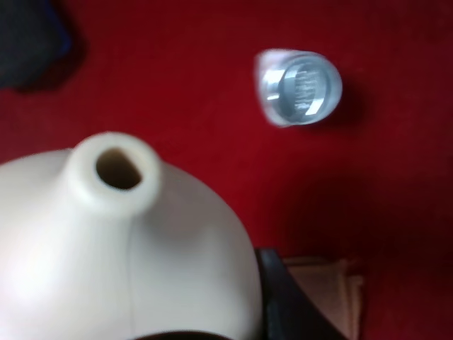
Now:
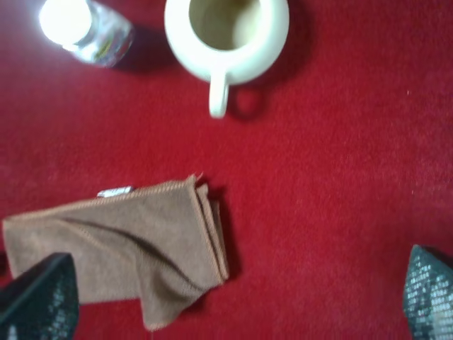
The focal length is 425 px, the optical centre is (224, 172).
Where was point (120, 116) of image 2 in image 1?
[268, 173]
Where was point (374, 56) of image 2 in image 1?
out of view
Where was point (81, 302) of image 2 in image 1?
out of view
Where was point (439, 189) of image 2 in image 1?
out of view
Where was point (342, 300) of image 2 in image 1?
out of view
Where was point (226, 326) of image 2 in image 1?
out of view
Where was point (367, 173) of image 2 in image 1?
out of view
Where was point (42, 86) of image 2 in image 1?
[180, 123]
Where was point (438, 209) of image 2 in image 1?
out of view
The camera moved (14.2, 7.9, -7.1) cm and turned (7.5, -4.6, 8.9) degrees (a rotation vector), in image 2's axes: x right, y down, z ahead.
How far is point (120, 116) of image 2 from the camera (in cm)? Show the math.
In image 1: (268, 173)
Lens distortion: small
Without the rotation = (268, 173) rotated by (-7.5, 4.6, -8.9) degrees = (307, 219)
Shift in x = 307 - 120 = 187 px
Pixels from centre = 307 - 224 = 83 px
Depth = (focal length * move right - pixels from centre * move ahead) / shift = (425 * 14.2 - 83 * (-7.1)) / 187 = (6035 - (-589.3)) / 187 = 6624.3 / 187 = 35.4 cm
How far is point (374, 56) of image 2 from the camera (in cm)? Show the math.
In image 1: out of view, so can't triangulate
Depth ≈ 34.3 cm
